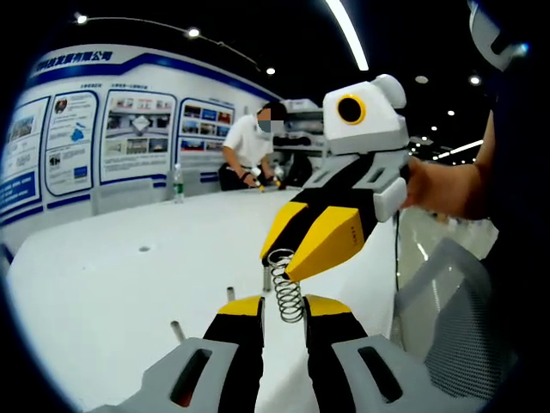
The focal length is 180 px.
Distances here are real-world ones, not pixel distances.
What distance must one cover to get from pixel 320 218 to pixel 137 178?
91.41 inches

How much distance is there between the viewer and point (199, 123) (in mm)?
2179

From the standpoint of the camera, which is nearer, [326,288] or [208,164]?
[326,288]

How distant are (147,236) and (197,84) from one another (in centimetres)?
243.7

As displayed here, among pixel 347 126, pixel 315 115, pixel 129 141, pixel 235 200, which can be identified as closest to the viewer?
pixel 347 126

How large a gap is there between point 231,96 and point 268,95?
0.985 metres

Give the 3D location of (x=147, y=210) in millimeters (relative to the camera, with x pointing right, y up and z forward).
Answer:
(-687, 5, 769)

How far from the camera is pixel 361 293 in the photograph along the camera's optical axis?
0.322 metres

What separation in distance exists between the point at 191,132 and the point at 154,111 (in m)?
0.644

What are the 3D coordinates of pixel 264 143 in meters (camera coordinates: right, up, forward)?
(-0.137, 0.615, 1.564)

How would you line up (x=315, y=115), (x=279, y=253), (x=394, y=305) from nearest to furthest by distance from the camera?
(x=279, y=253) → (x=394, y=305) → (x=315, y=115)

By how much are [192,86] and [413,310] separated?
2.889 meters

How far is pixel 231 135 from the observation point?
1.384 m

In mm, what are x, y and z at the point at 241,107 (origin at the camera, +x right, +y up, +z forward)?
(-640, 1765, 2714)

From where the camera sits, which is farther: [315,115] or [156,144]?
[315,115]

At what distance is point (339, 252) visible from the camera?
0.301 ft

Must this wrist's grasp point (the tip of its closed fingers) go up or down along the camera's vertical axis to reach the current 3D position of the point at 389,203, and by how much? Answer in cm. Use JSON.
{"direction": "up", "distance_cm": 6.3}

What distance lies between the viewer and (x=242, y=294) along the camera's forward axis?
0.314 meters

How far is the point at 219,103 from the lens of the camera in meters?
2.330

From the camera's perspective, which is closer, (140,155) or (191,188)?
(140,155)

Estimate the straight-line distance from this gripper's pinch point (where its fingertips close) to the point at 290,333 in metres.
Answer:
0.171

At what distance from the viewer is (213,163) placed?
2579mm

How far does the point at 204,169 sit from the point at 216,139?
49.2cm

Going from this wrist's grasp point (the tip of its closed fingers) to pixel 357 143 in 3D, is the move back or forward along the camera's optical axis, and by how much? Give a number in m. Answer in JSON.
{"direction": "forward", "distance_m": 0.029}

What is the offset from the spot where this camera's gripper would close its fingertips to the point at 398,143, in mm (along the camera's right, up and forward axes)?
(94, 114, 3)

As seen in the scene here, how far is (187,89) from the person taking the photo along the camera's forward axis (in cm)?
182.1

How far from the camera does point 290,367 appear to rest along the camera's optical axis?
6.70 inches
